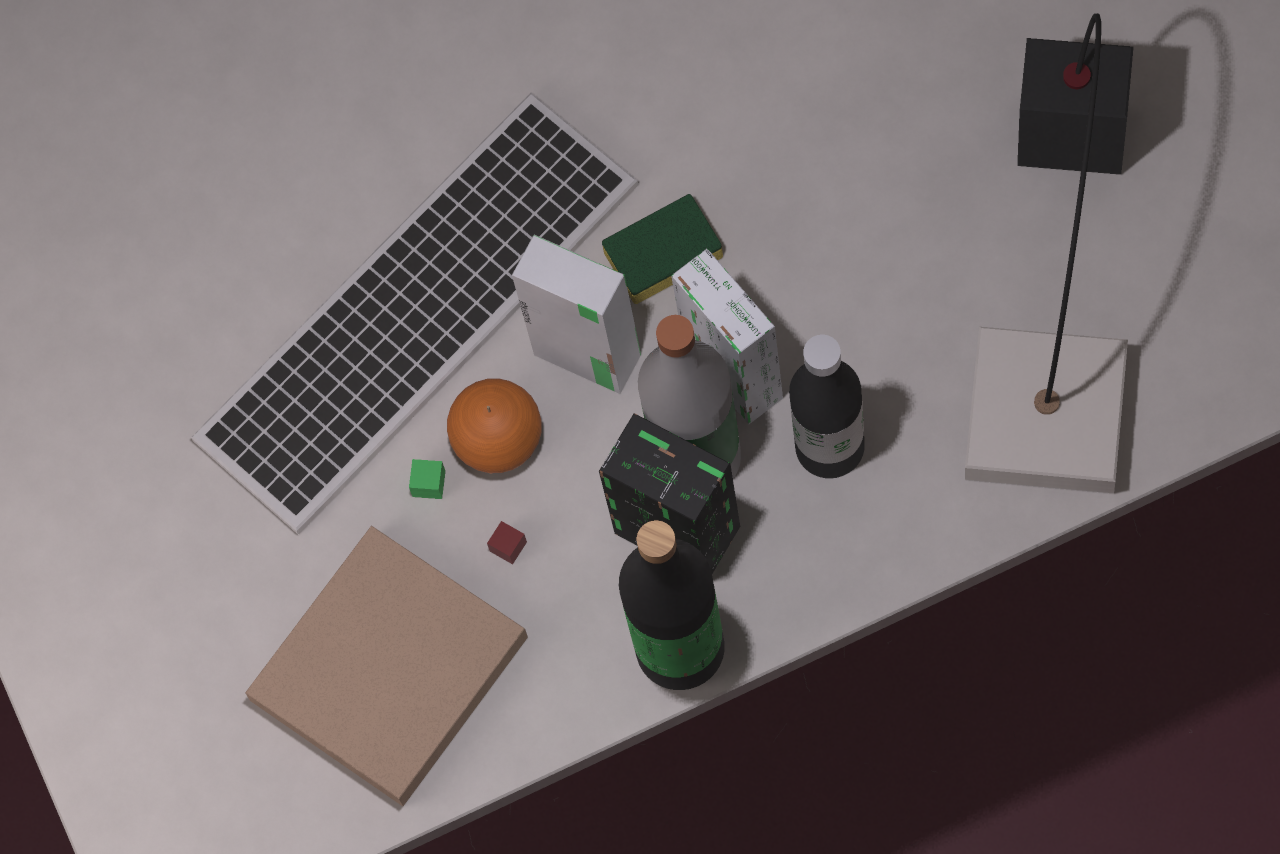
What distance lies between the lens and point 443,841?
13.107 ft

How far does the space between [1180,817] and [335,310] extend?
1.035 m

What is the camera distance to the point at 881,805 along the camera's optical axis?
3975 millimetres

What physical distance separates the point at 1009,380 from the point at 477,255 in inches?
18.94

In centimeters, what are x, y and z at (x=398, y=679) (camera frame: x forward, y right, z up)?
(338.1, -20.4, -21.3)

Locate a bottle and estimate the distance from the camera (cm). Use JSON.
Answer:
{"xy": [690, 391], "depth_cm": 324.2}

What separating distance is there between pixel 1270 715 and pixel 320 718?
1080mm

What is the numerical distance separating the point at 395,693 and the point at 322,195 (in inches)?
18.75

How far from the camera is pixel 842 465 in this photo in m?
3.416

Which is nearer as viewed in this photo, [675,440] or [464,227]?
[675,440]

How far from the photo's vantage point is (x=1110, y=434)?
3.401 metres

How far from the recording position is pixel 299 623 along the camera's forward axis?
3404 millimetres

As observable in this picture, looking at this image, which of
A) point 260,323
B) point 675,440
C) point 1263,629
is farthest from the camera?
point 1263,629

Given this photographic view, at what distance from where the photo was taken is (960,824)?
13.001ft

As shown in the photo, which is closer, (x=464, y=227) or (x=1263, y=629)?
(x=464, y=227)

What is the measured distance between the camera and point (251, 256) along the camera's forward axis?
11.648 feet

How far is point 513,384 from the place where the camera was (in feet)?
11.257

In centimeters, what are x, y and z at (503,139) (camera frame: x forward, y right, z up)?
(355.2, -12.1, 25.5)
